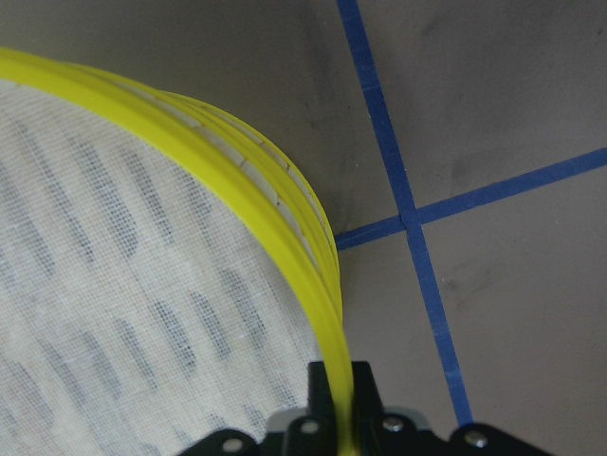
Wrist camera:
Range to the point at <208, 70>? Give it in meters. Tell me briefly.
Maybe 0.234 m.
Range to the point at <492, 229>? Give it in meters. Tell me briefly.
Maybe 0.255 m.
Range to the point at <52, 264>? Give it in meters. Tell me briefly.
Maybe 0.164 m.
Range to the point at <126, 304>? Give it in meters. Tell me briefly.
Maybe 0.169 m.
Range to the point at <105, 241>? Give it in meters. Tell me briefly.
Maybe 0.162 m.
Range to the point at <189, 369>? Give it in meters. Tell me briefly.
Maybe 0.176 m.
